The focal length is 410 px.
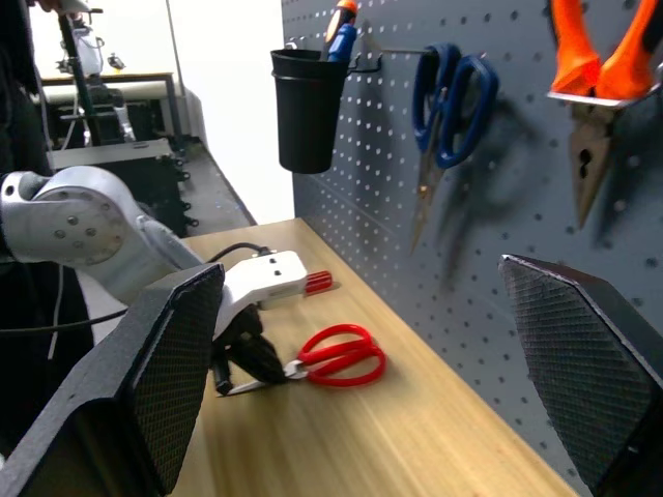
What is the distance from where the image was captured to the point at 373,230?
1.675ft

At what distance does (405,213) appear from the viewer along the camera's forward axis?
427mm

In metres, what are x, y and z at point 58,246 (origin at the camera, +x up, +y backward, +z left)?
(0.001, -0.284, 0.188)

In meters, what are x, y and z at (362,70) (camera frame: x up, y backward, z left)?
(0.180, -0.410, -0.036)

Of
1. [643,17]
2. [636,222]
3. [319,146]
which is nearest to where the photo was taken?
[643,17]

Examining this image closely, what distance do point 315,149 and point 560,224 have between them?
0.28 meters

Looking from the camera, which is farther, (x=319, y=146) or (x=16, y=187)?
(x=319, y=146)

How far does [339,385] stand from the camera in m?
0.40

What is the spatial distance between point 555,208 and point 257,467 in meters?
0.30

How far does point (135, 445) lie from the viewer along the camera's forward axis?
62mm

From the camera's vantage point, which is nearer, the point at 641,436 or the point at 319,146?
the point at 641,436

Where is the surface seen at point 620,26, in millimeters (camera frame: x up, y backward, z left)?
(111, -201, -146)

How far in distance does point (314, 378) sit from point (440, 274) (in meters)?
0.16

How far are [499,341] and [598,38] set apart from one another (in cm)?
22.3

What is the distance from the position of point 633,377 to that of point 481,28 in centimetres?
28.1

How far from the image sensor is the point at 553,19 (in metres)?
0.20

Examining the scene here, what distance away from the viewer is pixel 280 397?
0.40m

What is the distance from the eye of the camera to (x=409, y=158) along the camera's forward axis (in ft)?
1.29

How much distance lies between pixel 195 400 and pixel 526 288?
0.08 metres

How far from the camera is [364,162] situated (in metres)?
0.49

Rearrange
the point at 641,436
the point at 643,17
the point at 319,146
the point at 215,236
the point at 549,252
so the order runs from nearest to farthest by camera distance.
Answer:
the point at 641,436 < the point at 643,17 < the point at 549,252 < the point at 319,146 < the point at 215,236

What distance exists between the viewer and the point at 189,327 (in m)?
0.08

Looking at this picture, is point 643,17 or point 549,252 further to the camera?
point 549,252
